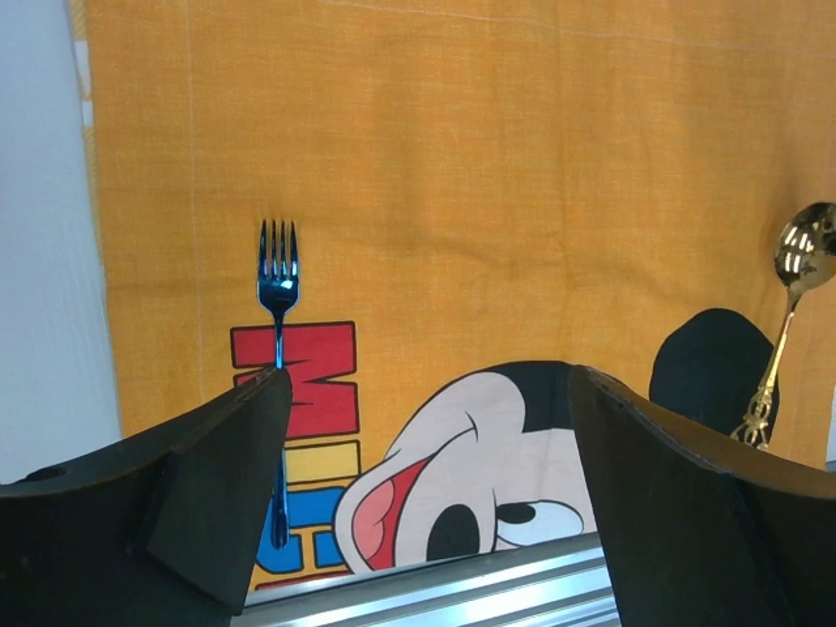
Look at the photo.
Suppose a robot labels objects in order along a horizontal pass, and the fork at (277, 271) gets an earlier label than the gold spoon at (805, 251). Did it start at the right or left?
Left
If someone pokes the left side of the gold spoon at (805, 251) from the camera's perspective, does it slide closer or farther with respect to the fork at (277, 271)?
Farther
